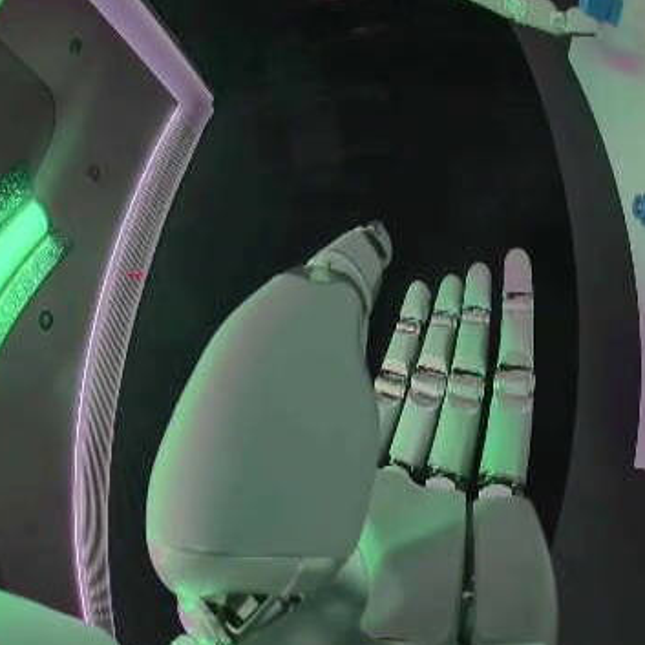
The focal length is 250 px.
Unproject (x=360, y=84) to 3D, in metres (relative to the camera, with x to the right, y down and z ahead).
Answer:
(0.153, -0.803, 0.856)

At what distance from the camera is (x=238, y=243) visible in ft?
3.062

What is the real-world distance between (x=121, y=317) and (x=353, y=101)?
1465mm

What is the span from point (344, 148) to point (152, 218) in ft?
3.939

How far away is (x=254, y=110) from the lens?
116.5 cm

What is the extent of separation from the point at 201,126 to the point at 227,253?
1120 millimetres

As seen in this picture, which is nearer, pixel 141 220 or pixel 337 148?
pixel 337 148

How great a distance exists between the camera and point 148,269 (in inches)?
48.94

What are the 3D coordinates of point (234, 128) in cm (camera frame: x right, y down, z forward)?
(-51.1, -88.4, 121.0)

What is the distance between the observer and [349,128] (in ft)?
2.698

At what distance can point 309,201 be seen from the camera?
823 millimetres

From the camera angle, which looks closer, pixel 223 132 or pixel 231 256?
pixel 231 256

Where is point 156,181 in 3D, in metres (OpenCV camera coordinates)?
(-1.051, -0.700, 1.266)

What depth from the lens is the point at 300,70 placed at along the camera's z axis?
42.38 inches

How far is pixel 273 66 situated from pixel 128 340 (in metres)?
1.567

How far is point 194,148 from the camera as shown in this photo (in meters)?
1.413

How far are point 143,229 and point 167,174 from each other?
330 millimetres

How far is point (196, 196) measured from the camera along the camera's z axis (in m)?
1.198

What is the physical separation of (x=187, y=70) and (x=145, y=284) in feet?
4.091

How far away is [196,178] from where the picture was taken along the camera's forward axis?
1.263 metres

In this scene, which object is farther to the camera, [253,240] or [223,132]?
[223,132]
